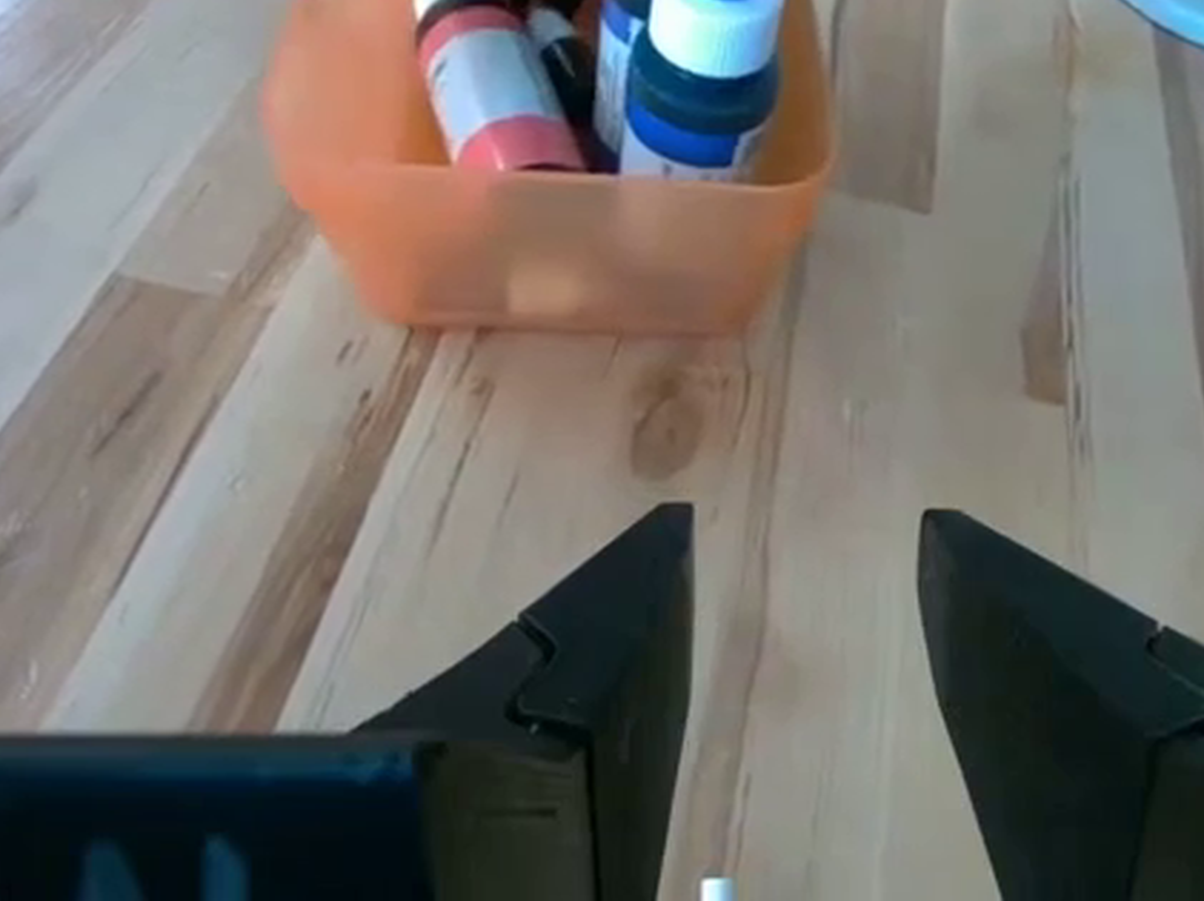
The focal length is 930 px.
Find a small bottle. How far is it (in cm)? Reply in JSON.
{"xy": [507, 130], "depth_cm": 22.8}
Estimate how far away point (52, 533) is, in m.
0.205
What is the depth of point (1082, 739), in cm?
6.9
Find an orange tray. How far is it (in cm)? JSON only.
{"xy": [476, 247], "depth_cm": 21.4}
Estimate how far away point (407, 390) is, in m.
0.238
